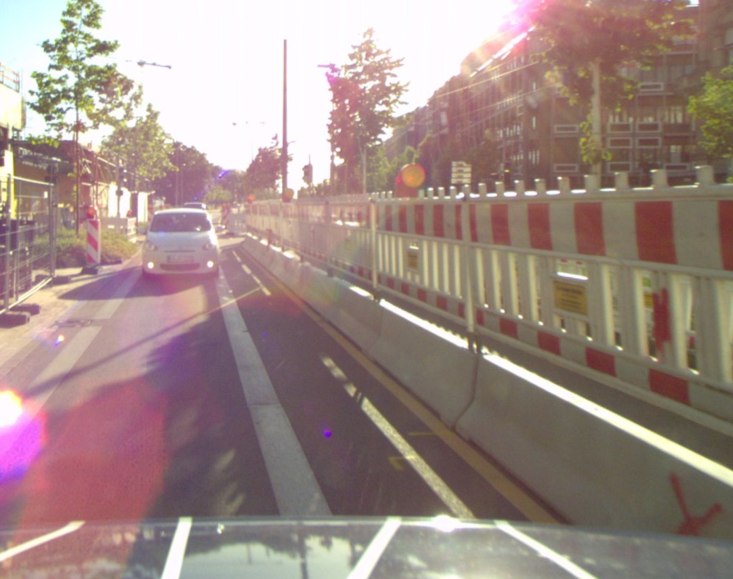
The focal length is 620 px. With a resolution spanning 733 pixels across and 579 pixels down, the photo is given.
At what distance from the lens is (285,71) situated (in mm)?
30133

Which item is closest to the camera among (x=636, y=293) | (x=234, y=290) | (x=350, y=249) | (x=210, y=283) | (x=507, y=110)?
(x=636, y=293)

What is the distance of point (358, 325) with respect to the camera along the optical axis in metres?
7.12

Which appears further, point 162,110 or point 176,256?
point 162,110

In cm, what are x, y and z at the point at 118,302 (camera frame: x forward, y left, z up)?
(1020, 433, -29)

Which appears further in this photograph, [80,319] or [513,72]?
[513,72]

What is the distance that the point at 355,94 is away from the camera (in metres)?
17.4

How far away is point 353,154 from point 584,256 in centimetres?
1483

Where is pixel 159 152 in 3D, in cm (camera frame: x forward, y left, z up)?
(4068, 1452, 943)

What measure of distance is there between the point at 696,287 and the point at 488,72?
87630mm

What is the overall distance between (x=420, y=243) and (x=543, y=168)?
228 feet

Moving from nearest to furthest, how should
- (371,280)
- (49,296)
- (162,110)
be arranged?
1. (371,280)
2. (49,296)
3. (162,110)

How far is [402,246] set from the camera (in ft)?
19.7

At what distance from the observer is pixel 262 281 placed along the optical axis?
1283 cm

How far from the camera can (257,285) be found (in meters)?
12.3

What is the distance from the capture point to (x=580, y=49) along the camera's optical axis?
7738 mm

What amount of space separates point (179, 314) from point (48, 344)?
2.39m

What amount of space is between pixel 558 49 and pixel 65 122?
1477 cm

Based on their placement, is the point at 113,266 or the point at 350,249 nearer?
the point at 350,249

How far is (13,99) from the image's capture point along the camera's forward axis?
27.7m

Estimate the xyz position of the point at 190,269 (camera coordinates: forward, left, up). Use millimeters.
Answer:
(13139, 3890, 390)

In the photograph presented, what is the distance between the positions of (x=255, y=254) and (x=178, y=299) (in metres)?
6.97

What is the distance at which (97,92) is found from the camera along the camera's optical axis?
15503mm
